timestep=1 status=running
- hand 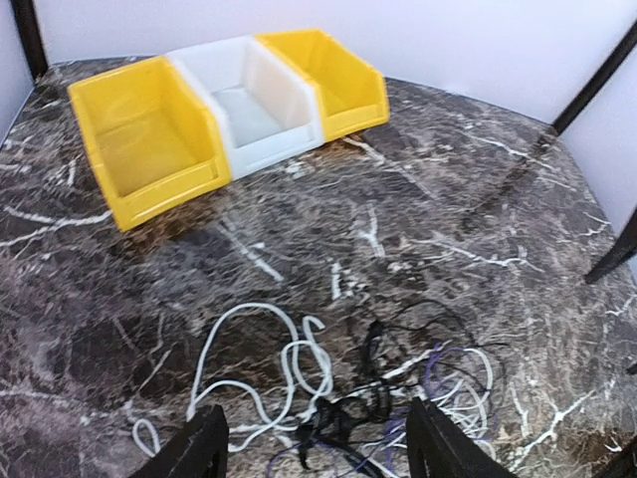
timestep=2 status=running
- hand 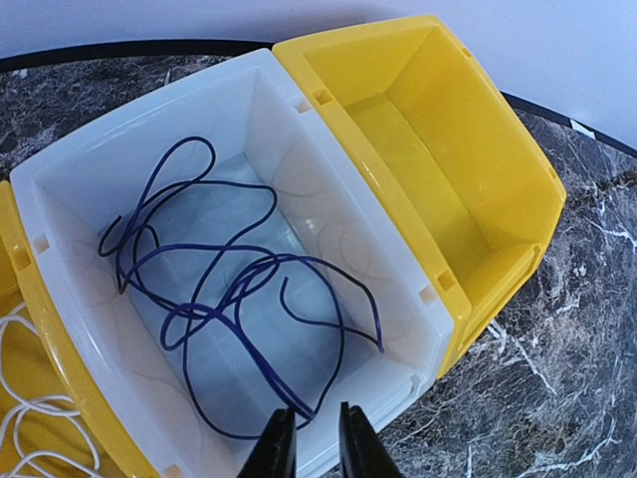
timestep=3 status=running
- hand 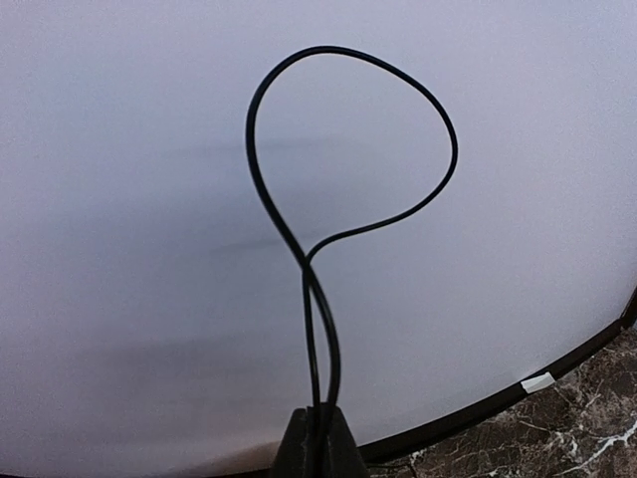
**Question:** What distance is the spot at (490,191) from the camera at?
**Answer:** 23.0 centimetres

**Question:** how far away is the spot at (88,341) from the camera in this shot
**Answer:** 18.7 centimetres

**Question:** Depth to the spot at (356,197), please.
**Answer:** 20.0 centimetres

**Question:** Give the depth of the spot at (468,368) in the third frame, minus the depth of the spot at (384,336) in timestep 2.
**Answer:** 17.4 centimetres

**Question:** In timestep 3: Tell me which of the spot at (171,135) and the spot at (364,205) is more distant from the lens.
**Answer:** the spot at (364,205)

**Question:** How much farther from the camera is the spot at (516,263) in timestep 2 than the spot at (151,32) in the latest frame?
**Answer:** 5.5 centimetres

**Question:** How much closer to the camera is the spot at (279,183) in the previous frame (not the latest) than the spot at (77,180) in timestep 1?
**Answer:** 14.1 centimetres

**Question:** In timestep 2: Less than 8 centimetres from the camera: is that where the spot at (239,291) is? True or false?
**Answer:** false

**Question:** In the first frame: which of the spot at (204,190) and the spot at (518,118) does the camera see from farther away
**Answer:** the spot at (518,118)

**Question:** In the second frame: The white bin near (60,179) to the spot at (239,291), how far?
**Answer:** 10.6 centimetres

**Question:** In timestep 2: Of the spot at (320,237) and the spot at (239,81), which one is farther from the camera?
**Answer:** the spot at (320,237)

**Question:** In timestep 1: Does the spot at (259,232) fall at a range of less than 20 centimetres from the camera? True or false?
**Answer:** false

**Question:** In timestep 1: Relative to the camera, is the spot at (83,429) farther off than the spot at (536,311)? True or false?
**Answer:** false

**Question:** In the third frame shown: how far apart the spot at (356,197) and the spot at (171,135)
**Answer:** 11.0 centimetres

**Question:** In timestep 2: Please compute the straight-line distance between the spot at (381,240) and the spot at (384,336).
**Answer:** 6.0 centimetres

